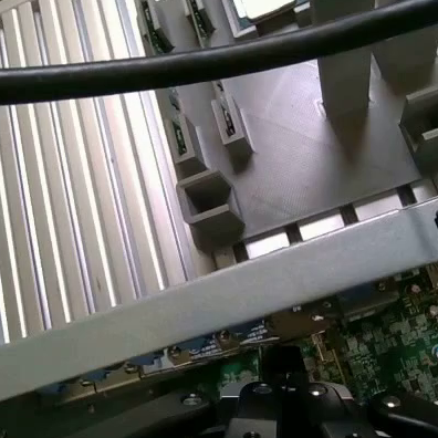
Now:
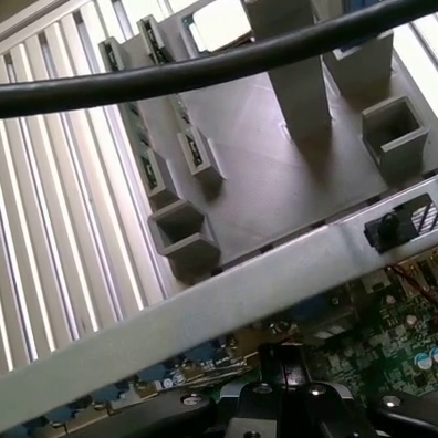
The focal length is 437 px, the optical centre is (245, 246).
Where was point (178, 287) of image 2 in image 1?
[198, 256]
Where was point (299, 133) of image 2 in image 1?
[334, 112]
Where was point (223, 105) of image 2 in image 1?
[259, 76]
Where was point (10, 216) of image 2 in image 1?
[29, 169]
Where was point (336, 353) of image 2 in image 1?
[355, 336]
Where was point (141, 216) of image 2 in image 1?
[164, 182]
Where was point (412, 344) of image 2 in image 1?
[431, 334]
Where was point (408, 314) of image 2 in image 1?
[432, 304]
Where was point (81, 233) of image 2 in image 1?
[101, 194]
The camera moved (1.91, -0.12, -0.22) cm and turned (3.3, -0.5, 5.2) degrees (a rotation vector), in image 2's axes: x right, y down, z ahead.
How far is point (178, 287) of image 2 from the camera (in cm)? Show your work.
Same point in image 1: (198, 256)
Lens distortion: small
Without the rotation = (198, 256) rotated by (-3.3, 0.5, -5.2) degrees = (204, 285)
Shift in x = 204 - 178 = 26 px
Pixels from centre = 204 - 245 = -41 px
Depth = (focal length × move right - pixels from centre × move ahead) / shift = (437 × 1.91 - (-41) × (-0.22)) / 26 = (834.67 - 9.02) / 26 = 825.65 / 26 = 31.8 cm
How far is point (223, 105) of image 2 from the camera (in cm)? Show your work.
Same point in image 1: (259, 76)
Lens distortion: small
Without the rotation = (259, 76) rotated by (-3.3, 0.5, -5.2) degrees = (248, 104)
Shift in x = 248 - 223 = 25 px
Pixels from centre = 248 - 245 = 3 px
Depth = (focal length × move right - pixels from centre × move ahead) / shift = (437 × 1.91 - 3 × (-0.22)) / 25 = (834.67 - (-0.66)) / 25 = 835.33 / 25 = 33.4 cm
